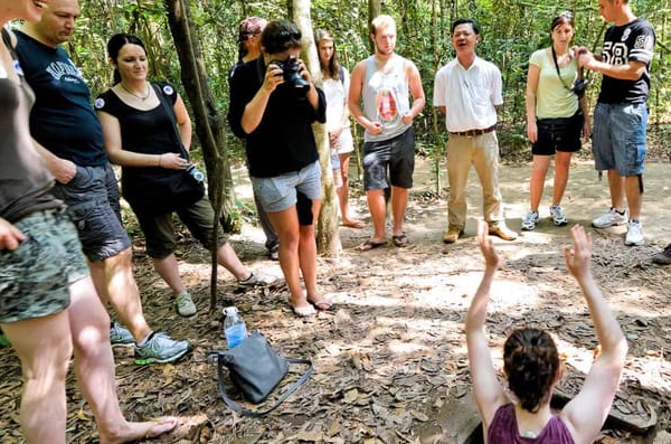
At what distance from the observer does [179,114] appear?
3.72m

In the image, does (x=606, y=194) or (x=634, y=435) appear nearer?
(x=634, y=435)

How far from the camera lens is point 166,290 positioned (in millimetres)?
4354

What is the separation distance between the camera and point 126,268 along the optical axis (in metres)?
3.12

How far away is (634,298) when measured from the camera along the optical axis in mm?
3214

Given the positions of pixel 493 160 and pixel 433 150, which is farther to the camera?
pixel 433 150

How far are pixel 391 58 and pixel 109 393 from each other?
11.8 feet

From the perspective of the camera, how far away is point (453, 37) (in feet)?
14.5

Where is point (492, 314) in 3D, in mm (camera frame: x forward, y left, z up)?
(3188, -1107, -642)

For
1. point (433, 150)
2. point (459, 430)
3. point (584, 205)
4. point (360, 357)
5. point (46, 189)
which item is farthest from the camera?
point (433, 150)

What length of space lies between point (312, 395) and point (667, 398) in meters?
1.85

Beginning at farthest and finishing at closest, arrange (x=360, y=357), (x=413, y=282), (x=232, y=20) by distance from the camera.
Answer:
(x=232, y=20) → (x=413, y=282) → (x=360, y=357)

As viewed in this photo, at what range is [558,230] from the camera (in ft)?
15.8

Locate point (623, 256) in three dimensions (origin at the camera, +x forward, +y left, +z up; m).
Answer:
(3.92, -2.59, -0.31)

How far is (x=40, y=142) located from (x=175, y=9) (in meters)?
1.17

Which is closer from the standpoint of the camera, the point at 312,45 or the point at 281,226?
the point at 281,226

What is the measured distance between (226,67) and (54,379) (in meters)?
11.7

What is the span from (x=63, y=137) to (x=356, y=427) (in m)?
2.27

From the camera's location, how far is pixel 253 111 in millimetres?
2944

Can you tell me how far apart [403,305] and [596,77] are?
831 cm

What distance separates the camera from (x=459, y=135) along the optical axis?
15.2ft

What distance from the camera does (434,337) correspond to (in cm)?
305

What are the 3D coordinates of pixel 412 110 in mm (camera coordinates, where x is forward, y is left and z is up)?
(4493, -773, 1106)
